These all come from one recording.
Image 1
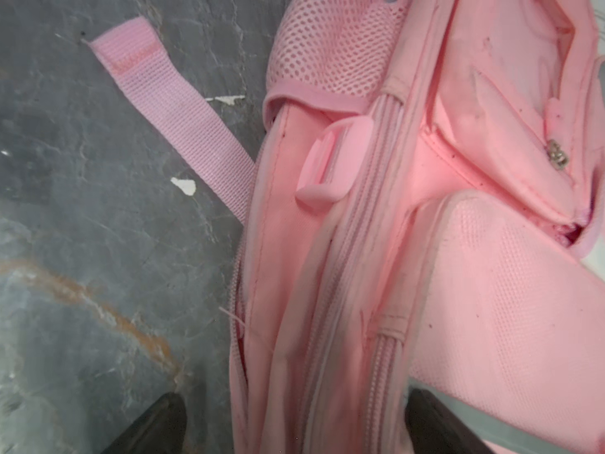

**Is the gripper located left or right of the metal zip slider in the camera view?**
left

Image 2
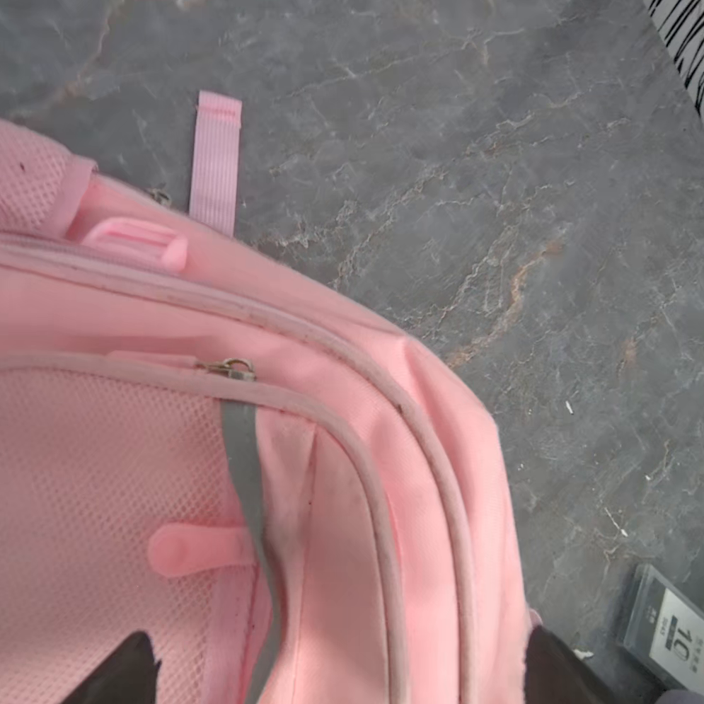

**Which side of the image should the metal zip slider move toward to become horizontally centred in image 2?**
right

